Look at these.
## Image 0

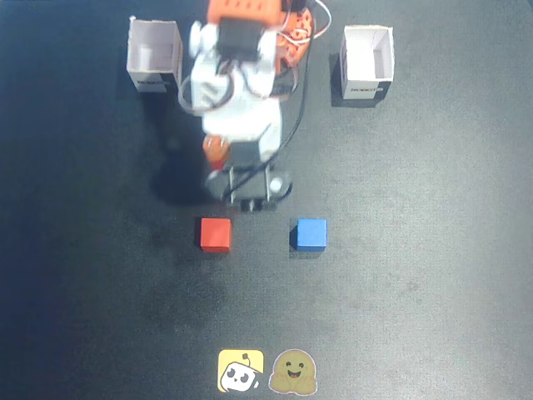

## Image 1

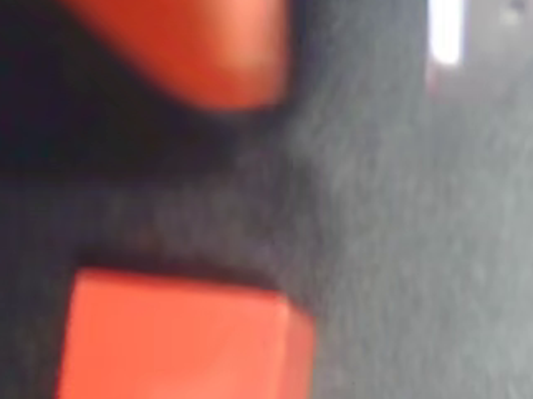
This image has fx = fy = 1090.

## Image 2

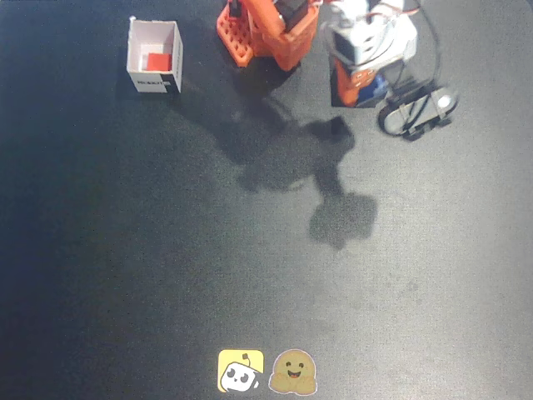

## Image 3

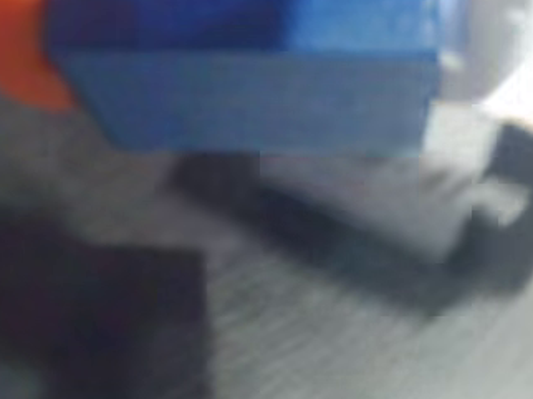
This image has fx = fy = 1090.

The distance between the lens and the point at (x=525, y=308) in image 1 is 13 cm.
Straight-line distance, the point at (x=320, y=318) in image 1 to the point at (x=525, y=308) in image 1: 3 cm.
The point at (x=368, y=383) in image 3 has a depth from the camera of 16 cm.
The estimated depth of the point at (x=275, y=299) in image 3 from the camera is 16 cm.
